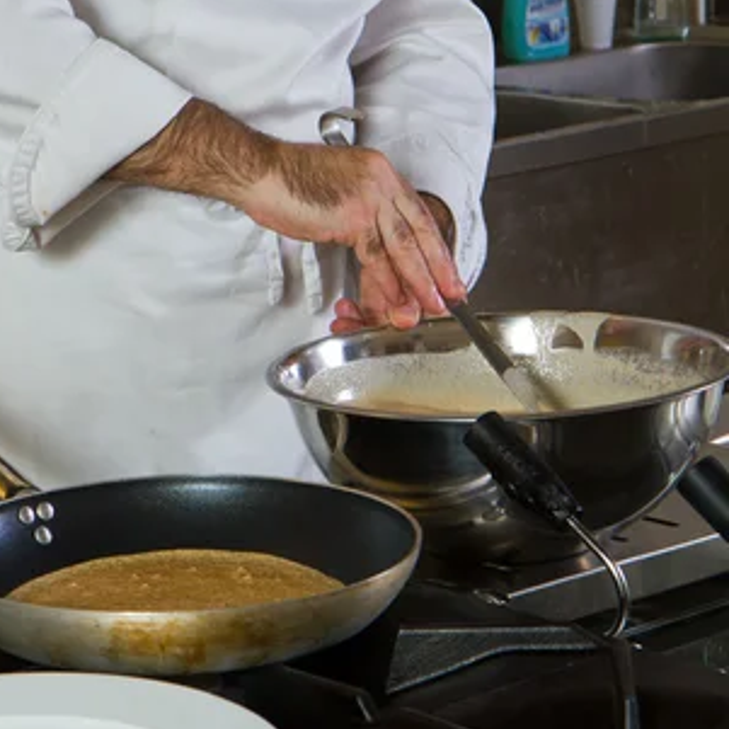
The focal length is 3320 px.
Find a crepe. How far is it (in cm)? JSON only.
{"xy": [175, 582], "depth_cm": 204.1}
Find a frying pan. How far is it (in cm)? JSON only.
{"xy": [136, 529], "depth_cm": 214.2}
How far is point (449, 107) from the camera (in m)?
2.811
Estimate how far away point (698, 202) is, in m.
4.079
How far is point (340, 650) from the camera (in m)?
1.995
